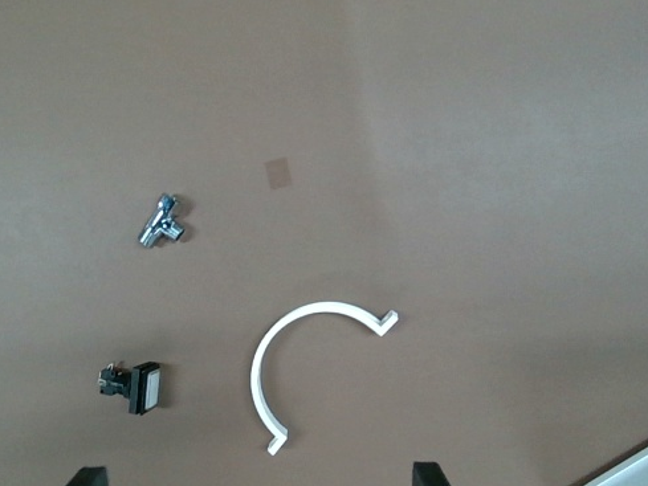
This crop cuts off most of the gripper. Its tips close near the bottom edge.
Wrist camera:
Could you tell me how far to the left or right the white curved strip seen at column 380, row 327 is from the fingers, in m? Roughly is fine.
right by 0.10 m

fingertips to the white curved strip seen at column 380, row 327, forward component along the gripper's axis only, in m? Roughly is fine.
roughly 0.36 m

